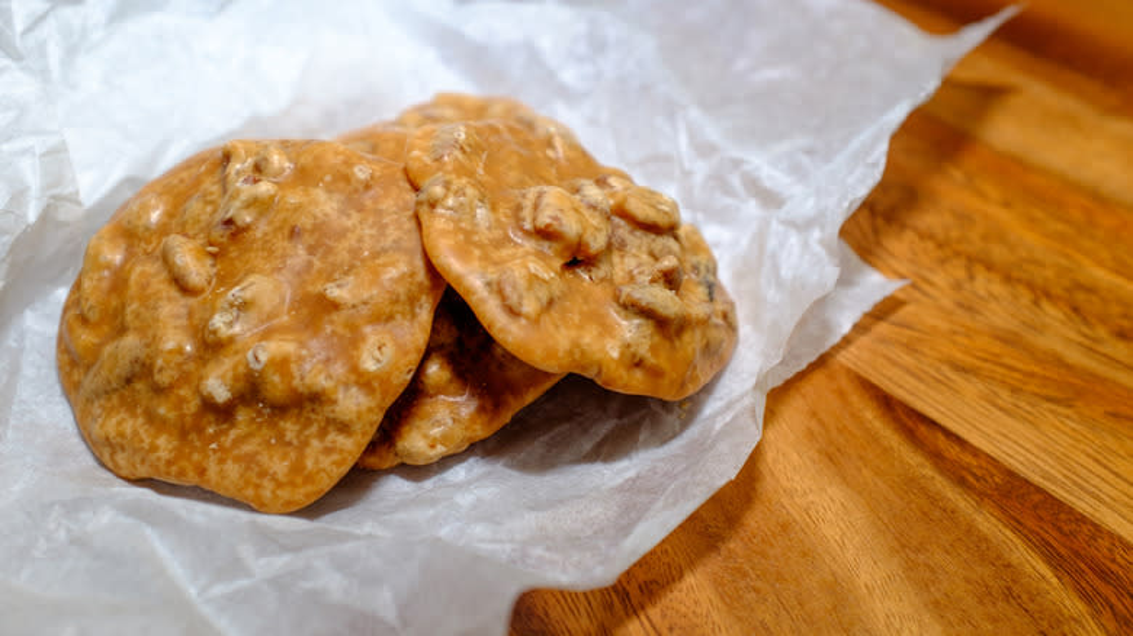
> Let me know the depth of the light brown candy at (249, 321).
About 21.8 cm
> Can you tell how far the spot at pixel (817, 461) is from the camera?
About 24.1 cm
> how far away is the spot at pixel (29, 18) from the light brown candy at (249, 321)
About 9.8 cm
> Is the distance from the camera to the spot at pixel (189, 212) smaller than the distance from the camera to the spot at pixel (173, 115)?
Yes
> The spot at pixel (29, 18) — depth?
About 26.0 cm
